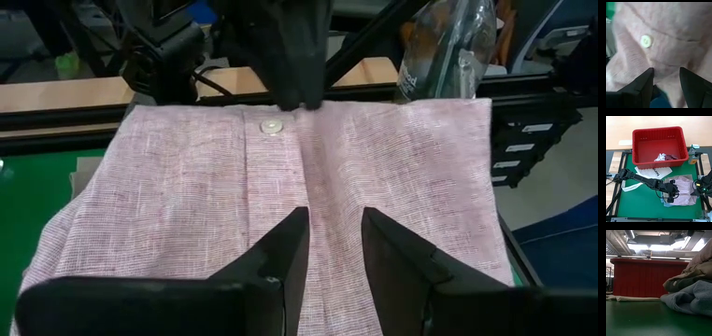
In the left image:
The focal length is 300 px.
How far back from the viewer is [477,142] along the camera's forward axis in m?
0.15

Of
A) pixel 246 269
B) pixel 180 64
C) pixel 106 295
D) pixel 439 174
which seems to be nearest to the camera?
pixel 106 295

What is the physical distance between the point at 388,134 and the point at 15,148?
1.657ft

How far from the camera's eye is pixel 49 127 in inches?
17.24

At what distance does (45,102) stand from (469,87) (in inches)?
24.39

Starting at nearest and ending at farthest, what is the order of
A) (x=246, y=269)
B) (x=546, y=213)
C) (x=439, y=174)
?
(x=246, y=269) < (x=439, y=174) < (x=546, y=213)

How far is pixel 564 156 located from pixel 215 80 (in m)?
1.63

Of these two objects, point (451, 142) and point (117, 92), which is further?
point (117, 92)

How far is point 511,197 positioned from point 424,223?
1379 millimetres

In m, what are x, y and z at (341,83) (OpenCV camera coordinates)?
(0.064, -0.141, 0.487)

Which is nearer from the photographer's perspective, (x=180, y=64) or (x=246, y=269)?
(x=246, y=269)

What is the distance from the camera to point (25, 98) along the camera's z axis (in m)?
0.48

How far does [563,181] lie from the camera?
1.30 m

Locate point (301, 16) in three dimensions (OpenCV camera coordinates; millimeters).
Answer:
(0, -92, 179)

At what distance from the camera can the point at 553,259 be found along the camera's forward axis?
0.49m

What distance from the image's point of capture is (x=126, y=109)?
1.483 ft

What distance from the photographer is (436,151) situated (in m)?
0.15

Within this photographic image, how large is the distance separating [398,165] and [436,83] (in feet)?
0.77

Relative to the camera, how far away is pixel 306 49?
18.2 cm

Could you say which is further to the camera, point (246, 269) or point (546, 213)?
point (546, 213)

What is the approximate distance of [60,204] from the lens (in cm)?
36.1

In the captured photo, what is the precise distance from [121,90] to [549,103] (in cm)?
66.7

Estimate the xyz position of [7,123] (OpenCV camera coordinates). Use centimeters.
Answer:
(-42.7, -6.9, 43.4)
